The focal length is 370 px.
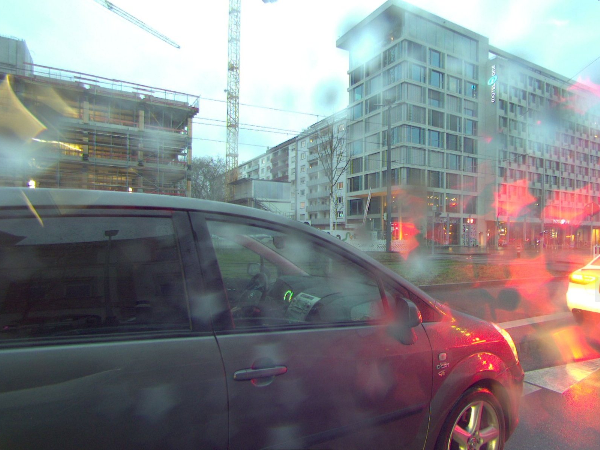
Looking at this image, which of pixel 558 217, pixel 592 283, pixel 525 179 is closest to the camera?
pixel 592 283

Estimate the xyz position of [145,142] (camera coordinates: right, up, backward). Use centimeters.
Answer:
(-1938, 993, -4647)

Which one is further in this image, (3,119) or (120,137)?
(120,137)

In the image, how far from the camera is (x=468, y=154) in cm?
6317

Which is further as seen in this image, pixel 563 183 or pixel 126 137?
pixel 563 183

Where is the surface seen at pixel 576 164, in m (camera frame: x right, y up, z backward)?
(58.35, 12.34, -77.47)

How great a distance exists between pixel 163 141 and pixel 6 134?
48.7ft

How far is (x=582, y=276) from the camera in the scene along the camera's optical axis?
5546 millimetres

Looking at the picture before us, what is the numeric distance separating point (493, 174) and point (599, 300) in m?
65.0

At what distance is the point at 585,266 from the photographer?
5563mm

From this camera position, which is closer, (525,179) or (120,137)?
(120,137)

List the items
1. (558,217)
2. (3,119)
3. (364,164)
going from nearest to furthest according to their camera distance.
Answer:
1. (3,119)
2. (364,164)
3. (558,217)

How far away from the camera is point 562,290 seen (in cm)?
570

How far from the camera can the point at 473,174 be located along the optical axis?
6359cm

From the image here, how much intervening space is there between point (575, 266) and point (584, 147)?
94.1 metres

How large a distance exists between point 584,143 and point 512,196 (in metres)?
28.7

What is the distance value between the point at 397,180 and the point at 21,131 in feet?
150

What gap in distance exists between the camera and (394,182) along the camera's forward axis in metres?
56.1

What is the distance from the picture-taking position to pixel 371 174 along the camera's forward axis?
61.2 meters

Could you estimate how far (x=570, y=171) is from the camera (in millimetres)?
75571

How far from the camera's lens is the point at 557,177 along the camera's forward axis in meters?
72.7

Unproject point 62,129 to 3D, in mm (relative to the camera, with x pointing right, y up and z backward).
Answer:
(-26231, 10074, -41125)

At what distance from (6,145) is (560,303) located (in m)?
45.3
